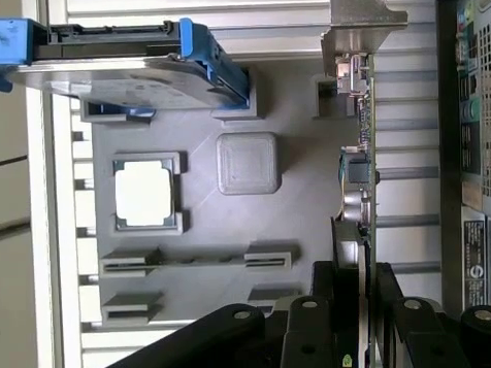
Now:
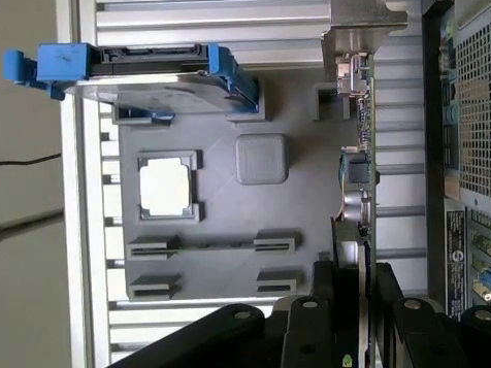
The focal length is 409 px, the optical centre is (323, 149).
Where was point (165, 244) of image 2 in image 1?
[143, 259]
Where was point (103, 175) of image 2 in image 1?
[75, 180]
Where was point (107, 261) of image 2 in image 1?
[80, 276]
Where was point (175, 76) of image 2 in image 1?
[142, 61]
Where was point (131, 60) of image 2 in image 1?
[85, 40]
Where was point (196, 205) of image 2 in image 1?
[179, 214]
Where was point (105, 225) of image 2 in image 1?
[78, 235]
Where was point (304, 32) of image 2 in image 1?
[301, 18]
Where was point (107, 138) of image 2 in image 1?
[81, 138]
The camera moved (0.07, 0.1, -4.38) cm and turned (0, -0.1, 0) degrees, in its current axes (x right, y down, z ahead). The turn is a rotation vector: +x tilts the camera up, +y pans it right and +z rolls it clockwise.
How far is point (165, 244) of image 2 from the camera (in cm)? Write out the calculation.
Same point in image 1: (143, 259)
Lens distortion: small
With the camera's turn undone = (143, 259) rotated by (0, 0.1, 0) degrees = (144, 259)
Disparity in x = 144 - 165 = -21 px
Pixels from centre = 144 - 323 = -179 px
Depth = (focal length * move right - pixels from centre * move ahead) / disparity = (409 * 0.07 - (-179) * (-4.38)) / (-21) = (28.63 - 784.02) / (-21) = -755.39 / (-21) = 36.0 cm
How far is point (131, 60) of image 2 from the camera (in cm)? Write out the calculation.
Same point in image 1: (85, 40)
Lens distortion: small
With the camera's turn undone = (85, 40) rotated by (0, 0.1, 0) degrees = (86, 40)
Disparity in x = 86 - 131 = -45 px
Pixels from centre = 86 - 323 = -237 px
Depth = (focal length * move right - pixels from centre * move ahead) / disparity = (409 * 0.07 - (-237) * (-4.38)) / (-45) = (28.63 - 1038.06) / (-45) = -1009.43 / (-45) = 22.4 cm
